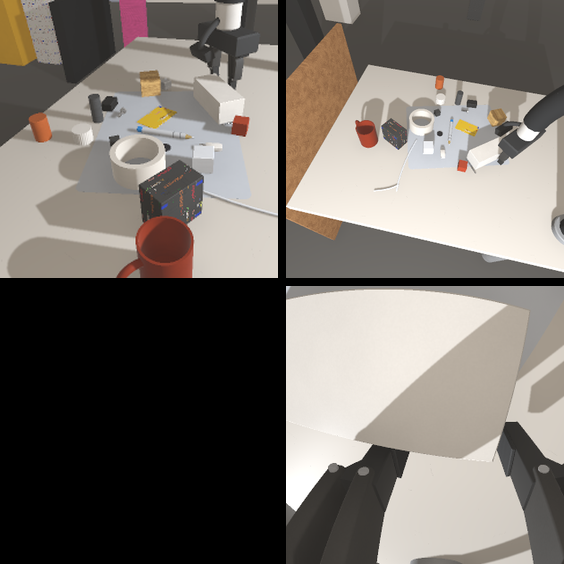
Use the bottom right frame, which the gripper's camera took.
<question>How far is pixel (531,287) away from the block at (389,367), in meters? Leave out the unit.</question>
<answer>0.095</answer>
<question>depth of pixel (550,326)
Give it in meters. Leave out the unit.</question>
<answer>0.080</answer>
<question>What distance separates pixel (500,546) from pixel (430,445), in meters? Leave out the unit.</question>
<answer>0.230</answer>
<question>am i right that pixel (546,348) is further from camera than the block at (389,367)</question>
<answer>Yes.</answer>
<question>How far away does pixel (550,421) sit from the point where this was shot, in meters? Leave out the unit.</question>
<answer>0.109</answer>
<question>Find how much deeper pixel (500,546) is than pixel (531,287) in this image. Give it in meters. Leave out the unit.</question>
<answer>0.129</answer>
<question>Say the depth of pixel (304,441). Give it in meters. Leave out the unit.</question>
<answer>0.154</answer>
